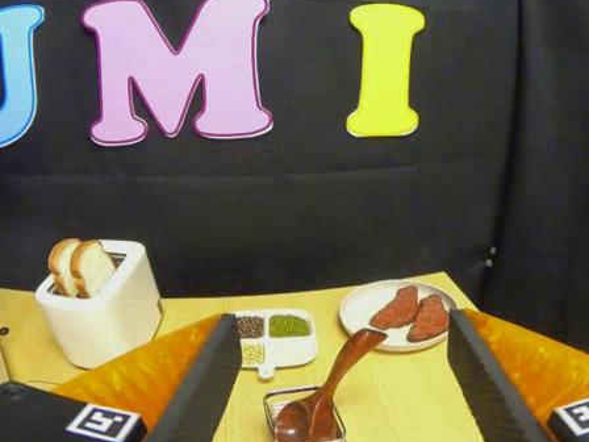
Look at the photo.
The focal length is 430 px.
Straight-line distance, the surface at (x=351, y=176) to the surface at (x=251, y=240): 25.7 centimeters.
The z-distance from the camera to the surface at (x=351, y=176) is 87.0 centimeters.
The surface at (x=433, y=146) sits 87.9 centimeters from the camera.
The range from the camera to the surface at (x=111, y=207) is 82.8 centimeters.
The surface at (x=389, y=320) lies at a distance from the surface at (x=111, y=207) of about 59.0 centimeters.
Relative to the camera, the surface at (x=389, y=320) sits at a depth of 66.7 centimeters.
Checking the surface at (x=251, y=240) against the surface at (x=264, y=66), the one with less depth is the surface at (x=264, y=66).
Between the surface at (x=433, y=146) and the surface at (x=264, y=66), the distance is 41.3 centimeters.
